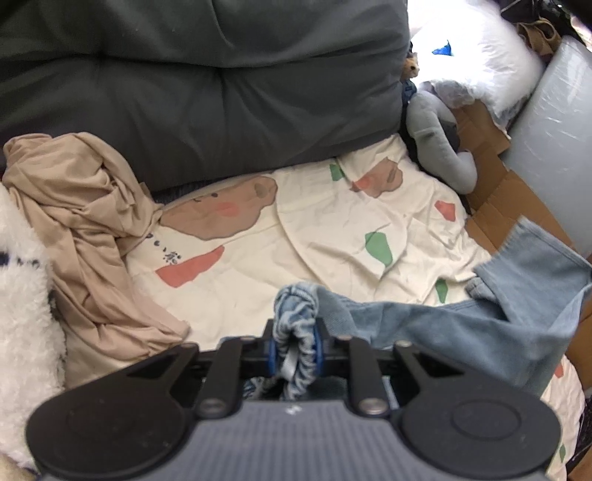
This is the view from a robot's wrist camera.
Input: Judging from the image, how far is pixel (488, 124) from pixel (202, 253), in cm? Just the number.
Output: 82.6
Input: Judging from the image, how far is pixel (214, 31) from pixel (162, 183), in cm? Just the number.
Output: 23.9
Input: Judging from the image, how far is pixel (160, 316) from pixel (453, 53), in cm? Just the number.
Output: 109.8
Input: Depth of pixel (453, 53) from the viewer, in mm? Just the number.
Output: 624
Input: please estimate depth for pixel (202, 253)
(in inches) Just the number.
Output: 13.4
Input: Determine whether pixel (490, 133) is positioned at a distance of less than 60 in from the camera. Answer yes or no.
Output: yes
